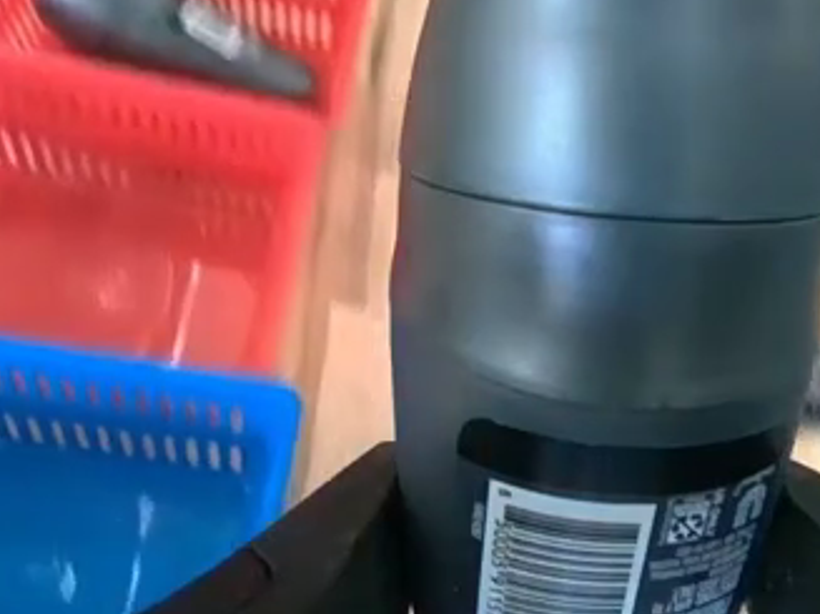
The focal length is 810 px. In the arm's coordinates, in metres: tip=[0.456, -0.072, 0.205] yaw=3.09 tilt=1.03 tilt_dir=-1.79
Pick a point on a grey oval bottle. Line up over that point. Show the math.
Grey oval bottle: pixel (618, 231)
Going straight down, the gripper lands at: (573, 479)
Offset right in the image ≈ -0.015 m, after correcting for the viewing angle (in raw pixels, the point is right of the landing spot)
Offset up in the image ≈ -0.006 m, after correcting for the viewing angle (in raw pixels, the point is above the landing spot)
Image right, in the arm's axes = (cos(yaw), sin(yaw)) = (cos(3.09), sin(3.09)) = (-0.999, 0.052)
Image up, in the arm's axes = (-sin(yaw), cos(yaw)) = (-0.052, -0.999)
Move = offset right · image right + offset up · image up = -0.015 · (-0.999, 0.052) + (-0.006) · (-0.052, -0.999) = (0.015, 0.005) m
Target = tip + move = (0.456, -0.072) + (0.015, 0.005) = (0.471, -0.067) m
Length of the move = √(0.015² + 0.005²) = 0.016 m
Lined up to begin with (within 0.02 m)? 0.016 < 0.02, so yes
